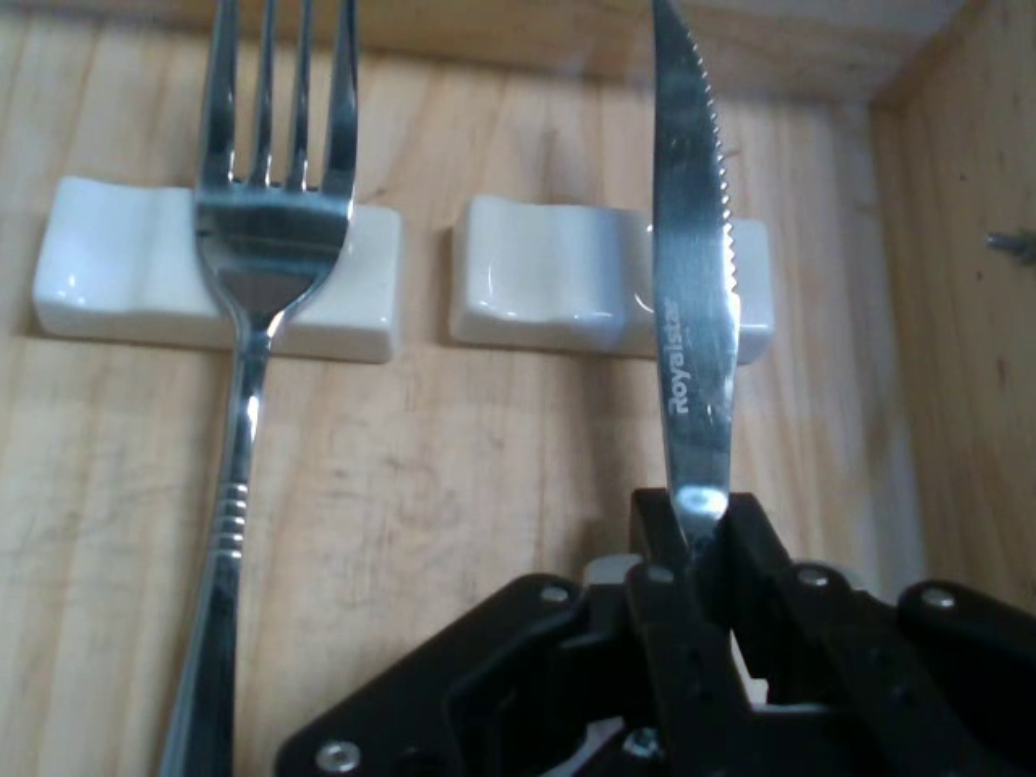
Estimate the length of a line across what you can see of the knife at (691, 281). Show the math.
Real size ≈ 1.5 cm
Edge pixels: (652, 284), (734, 279)
Apparent size = √((734 − 652)² + (284 − 279)²) = 82 px
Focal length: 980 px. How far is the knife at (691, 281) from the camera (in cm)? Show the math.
Depth = focal length × real size / apparent size = 980 × 1.5 / 82 = 17.9 cm
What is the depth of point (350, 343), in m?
0.219
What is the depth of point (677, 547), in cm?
15.5
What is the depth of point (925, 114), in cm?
25.8
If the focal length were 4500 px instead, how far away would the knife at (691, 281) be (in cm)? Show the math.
Depth = focal length × real size / apparent size = 4500 × 1.5 / 82 = 82.3 cm
